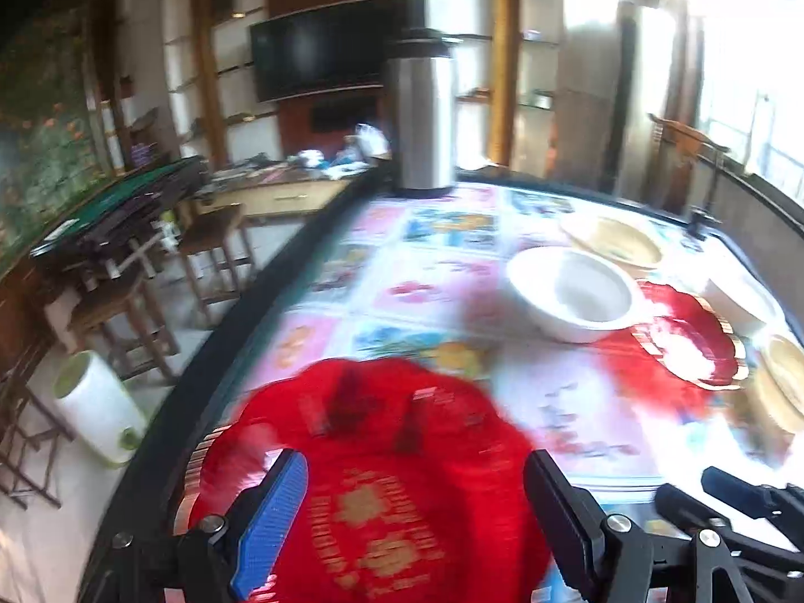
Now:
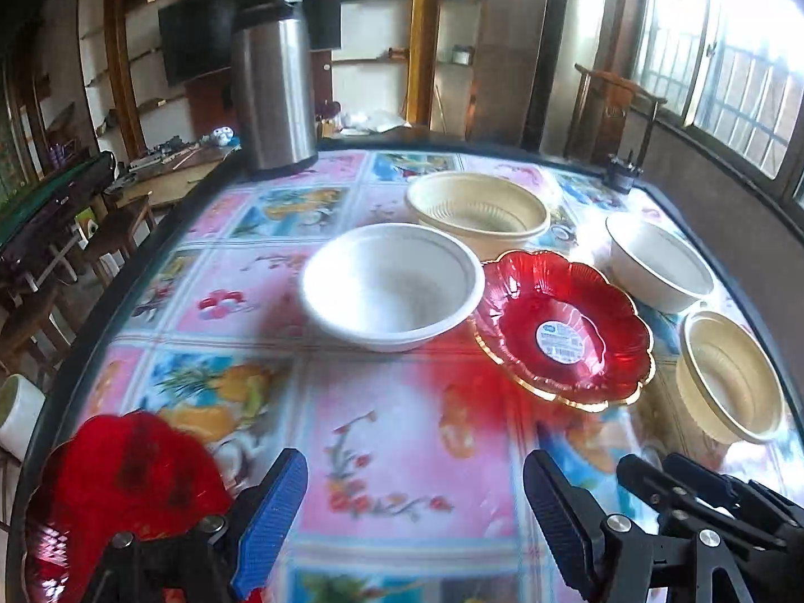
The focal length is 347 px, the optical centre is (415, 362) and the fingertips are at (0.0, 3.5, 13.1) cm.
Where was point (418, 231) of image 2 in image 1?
[585, 256]
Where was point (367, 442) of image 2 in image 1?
[569, 405]
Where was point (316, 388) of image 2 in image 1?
[524, 364]
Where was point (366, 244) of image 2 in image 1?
[553, 259]
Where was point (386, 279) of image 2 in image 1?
[565, 287]
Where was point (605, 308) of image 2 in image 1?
[710, 327]
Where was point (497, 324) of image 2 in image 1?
[646, 329]
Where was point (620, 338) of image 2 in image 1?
[721, 348]
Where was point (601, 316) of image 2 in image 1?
[707, 332]
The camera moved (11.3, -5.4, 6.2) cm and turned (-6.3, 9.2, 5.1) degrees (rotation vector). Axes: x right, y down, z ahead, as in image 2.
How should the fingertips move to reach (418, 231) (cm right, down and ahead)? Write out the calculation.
Same point in image 1: (585, 256)
Lens distortion: too large to triangulate
Depth by eye ≈ 27.2 cm
Right of the camera ≈ 0.3 cm
Down from the camera ≈ -10.7 cm
From the fingertips = (right, down, depth) − fingertips = (0.3, -10.7, 27.2) − (0.0, 3.5, 13.1) = (0.3, -14.2, 14.1) cm
Between the fingers? no
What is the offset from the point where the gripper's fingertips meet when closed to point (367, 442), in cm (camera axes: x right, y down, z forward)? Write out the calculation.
Same point in image 1: (569, 405)
Lens distortion: too large to triangulate
Depth by eye ≈ 21.0 cm
Right of the camera ≈ -3.0 cm
Down from the camera ≈ 5.0 cm
From the fingertips = (right, down, depth) − fingertips = (-3.0, 5.0, 21.0) − (0.0, 3.5, 13.1) = (-3.0, 1.5, 7.9) cm
Between the fingers? no
